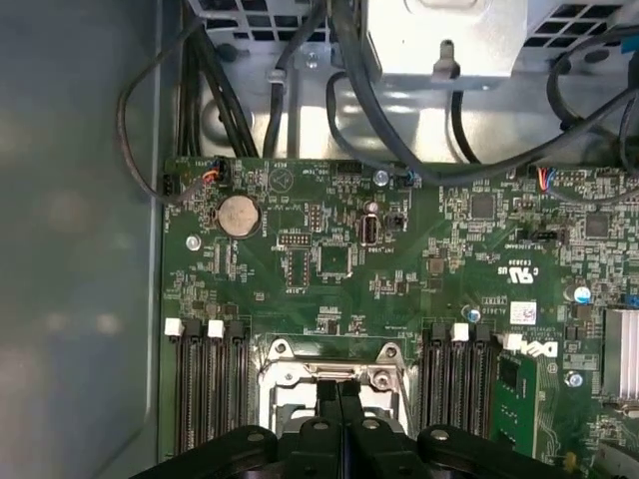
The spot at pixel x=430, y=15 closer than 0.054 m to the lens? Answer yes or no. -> no
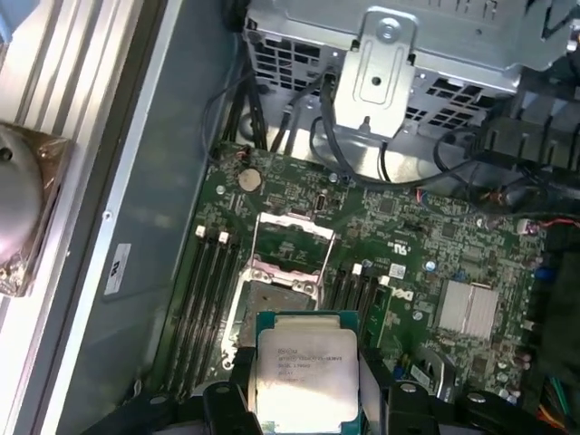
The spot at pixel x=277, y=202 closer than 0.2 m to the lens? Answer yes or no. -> no
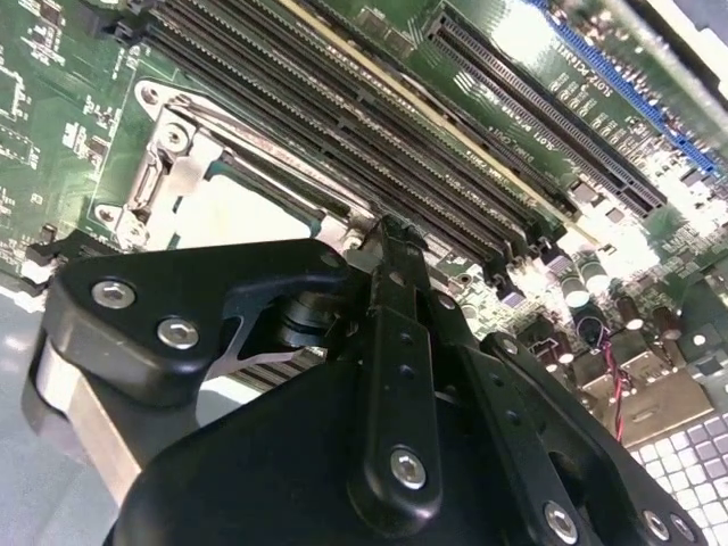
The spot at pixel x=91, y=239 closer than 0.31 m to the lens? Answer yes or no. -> yes
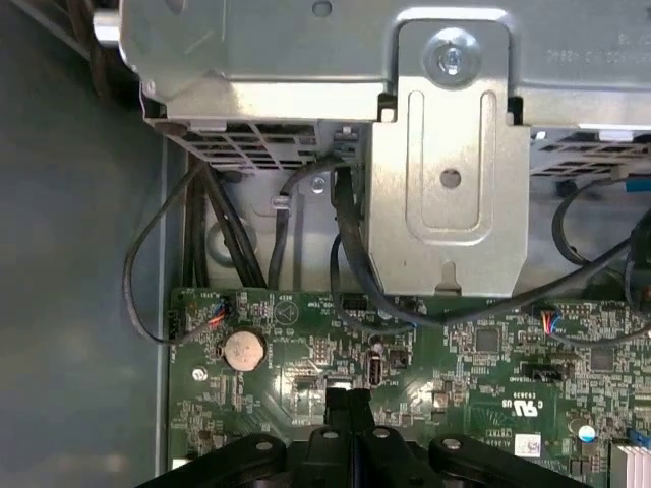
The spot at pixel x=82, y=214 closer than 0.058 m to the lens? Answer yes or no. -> no
